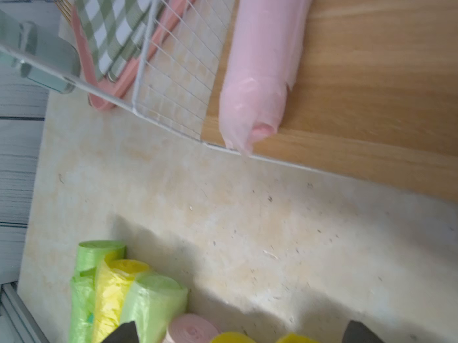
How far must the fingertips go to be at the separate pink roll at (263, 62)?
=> Approx. 133 mm
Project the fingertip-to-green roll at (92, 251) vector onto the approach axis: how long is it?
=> Approx. 137 mm
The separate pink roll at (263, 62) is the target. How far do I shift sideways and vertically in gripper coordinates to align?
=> 11 mm to the right and 98 mm up
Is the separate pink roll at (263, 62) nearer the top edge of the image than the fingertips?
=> Yes
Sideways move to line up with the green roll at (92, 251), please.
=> 173 mm to the left
